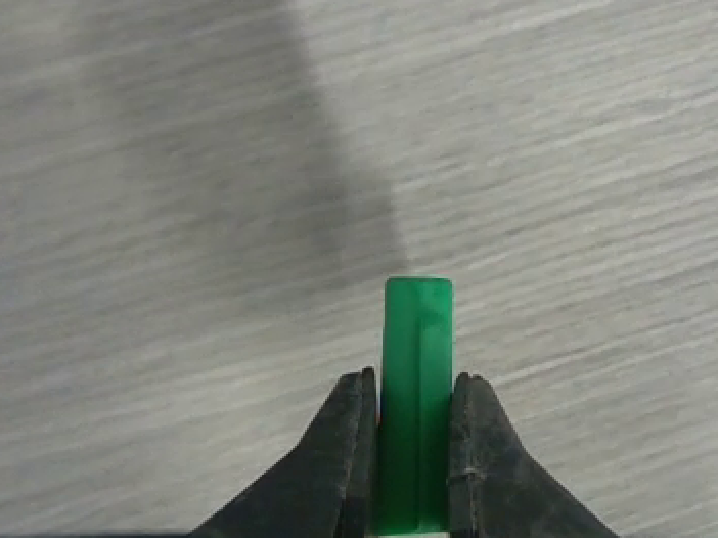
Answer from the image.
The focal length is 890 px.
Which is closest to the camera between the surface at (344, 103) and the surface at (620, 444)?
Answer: The surface at (344, 103).
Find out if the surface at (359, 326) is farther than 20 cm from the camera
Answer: No.
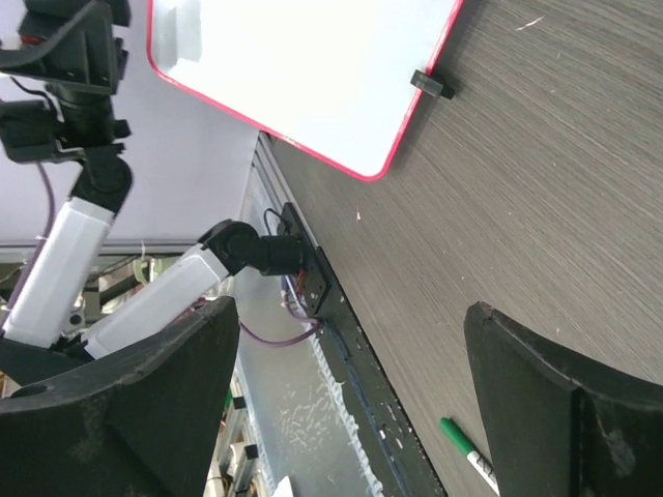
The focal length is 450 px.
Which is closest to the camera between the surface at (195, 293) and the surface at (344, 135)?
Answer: The surface at (344, 135).
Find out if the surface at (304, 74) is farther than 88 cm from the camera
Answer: No.
